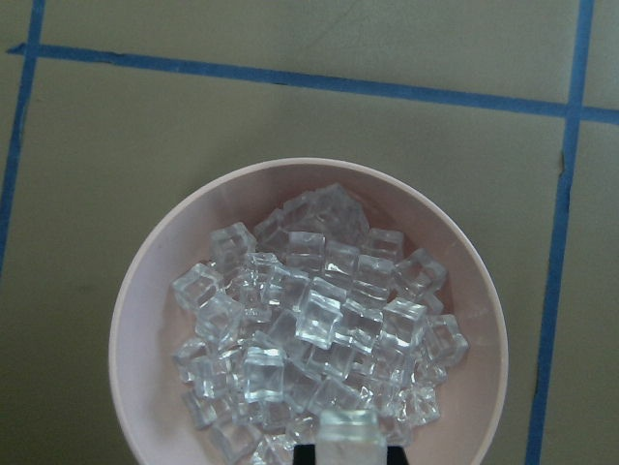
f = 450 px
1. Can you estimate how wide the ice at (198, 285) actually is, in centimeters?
approx. 2.9 cm
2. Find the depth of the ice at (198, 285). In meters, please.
approx. 0.279 m
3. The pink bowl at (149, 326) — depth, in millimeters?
approx. 261 mm
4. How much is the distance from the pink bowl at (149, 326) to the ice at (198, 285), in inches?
approx. 1.5 in
